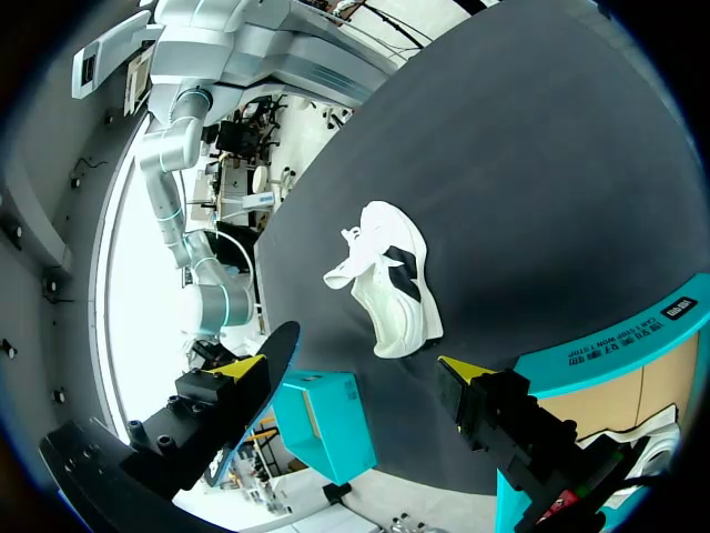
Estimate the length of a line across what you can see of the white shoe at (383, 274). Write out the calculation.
Actual size ≈ 23.7 cm
Opposite edges: (352, 229), (429, 338)
Apparent size = √((429 − 352)² + (338 − 229)²) = 133 px
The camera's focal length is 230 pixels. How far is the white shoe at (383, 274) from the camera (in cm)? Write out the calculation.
Depth = focal length × actual size / apparent size = 230 × 23.7 / 133 = 41.0 cm
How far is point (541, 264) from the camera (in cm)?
24.9
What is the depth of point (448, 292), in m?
0.371
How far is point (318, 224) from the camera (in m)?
0.678
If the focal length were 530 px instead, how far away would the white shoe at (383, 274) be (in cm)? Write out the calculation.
Depth = focal length × actual size / apparent size = 530 × 23.7 / 133 = 94.4 cm
